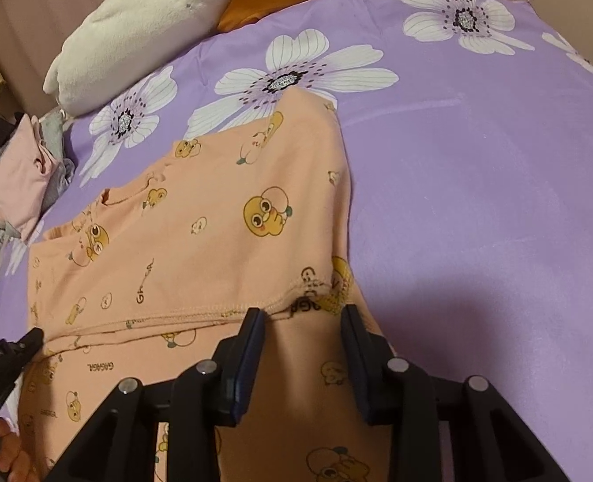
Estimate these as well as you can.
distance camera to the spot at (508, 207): 11.1 cm
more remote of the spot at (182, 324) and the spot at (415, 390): the spot at (182, 324)
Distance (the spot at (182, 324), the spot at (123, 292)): 5.8 cm
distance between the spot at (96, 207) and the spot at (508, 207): 36.2 cm
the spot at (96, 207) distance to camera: 24.2 cm
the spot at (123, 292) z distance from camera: 14.9 cm
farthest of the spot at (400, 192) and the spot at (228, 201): the spot at (228, 201)
